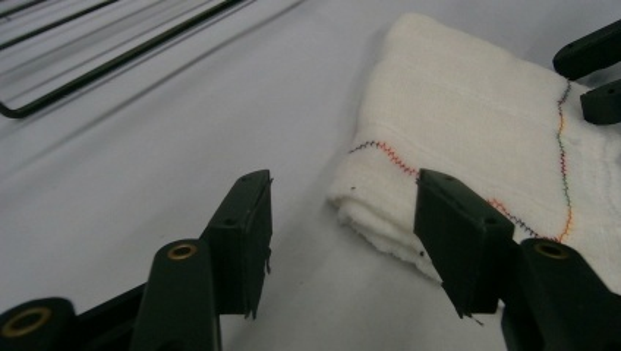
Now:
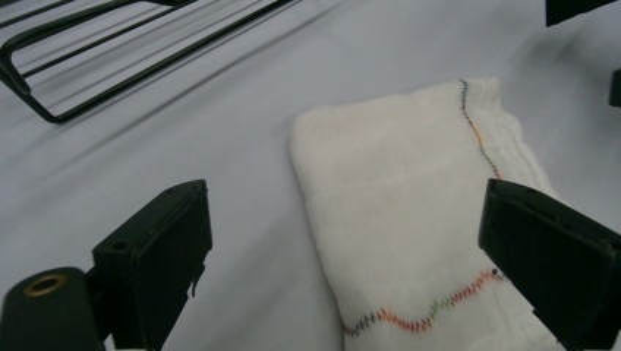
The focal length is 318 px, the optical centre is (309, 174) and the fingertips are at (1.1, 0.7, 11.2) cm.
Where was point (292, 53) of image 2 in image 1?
[278, 37]
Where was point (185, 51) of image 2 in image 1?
[161, 38]
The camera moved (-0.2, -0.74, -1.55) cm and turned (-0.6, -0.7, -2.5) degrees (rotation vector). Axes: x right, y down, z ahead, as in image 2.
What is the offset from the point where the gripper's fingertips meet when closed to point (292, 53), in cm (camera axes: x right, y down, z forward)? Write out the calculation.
Match in image 1: (278, 37)
Lens distortion: small
Corrected for the turn = (278, 37) rotated by (0.6, 0.7, 2.5) degrees = (288, 32)
Disparity in y = 32 - 53 = -21 px
Pixels from centre = 32 - 174 = -142 px
Depth = (focal length × move down - pixels from centre × move ahead) / disparity = (318 × (-0.74) - (-142) × (-1.55)) / (-21) = (-235.32 - 220.1) / (-21) = -455.42 / (-21) = 21.7 cm
Right of the camera = (x - centre x) × depth / focal length = (292 - 309) × 21.7 / 318 = -1.2 cm
Down from the camera = (y - centre y) × depth / focal length = (53 - 174) × 21.7 / 318 = -8.3 cm
From the fingertips = (right, down, depth) - fingertips = (-1.2, -8.3, 21.7) - (1.1, 0.7, 11.2) = (-2.3, -9.0, 10.5) cm
Would the fingertips close on that exact spot? no
